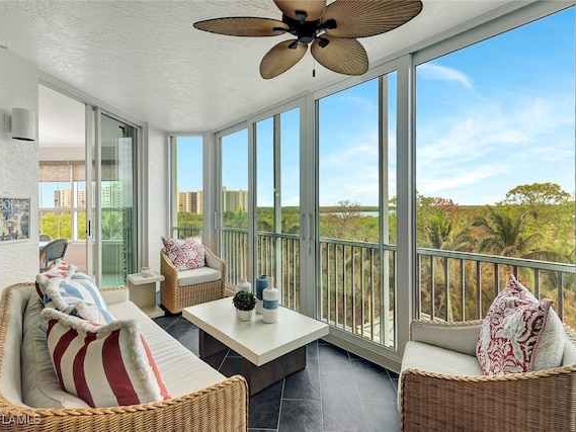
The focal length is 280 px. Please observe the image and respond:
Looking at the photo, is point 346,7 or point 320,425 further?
point 320,425

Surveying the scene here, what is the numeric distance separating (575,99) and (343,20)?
1342mm

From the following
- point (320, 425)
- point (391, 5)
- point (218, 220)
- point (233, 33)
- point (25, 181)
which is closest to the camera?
point (391, 5)

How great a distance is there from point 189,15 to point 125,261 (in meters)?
3.29

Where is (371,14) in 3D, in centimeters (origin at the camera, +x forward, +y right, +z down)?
(115, 34, -83)

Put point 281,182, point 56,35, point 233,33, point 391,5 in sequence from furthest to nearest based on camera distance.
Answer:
point 281,182, point 56,35, point 233,33, point 391,5

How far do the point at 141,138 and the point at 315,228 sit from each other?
2954 mm

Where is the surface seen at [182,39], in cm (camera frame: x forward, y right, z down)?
(199, -74, -124)

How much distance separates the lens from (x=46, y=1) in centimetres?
163

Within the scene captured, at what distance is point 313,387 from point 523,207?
1.84 metres

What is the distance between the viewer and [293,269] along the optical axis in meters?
3.32

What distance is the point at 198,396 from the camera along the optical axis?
0.96 m

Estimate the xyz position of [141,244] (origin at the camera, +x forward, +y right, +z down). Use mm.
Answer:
(4080, -2109, 409)

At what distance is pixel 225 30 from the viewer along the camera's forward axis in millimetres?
1322

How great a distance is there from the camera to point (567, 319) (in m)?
1.58

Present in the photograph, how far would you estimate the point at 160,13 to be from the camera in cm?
173

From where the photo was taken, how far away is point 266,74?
5.69 ft

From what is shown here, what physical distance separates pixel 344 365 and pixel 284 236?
1.52 meters

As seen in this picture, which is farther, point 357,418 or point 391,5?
point 357,418

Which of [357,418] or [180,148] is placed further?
[180,148]

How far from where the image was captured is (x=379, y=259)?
8.04 feet

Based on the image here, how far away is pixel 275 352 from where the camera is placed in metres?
1.71

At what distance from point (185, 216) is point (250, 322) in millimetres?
2898
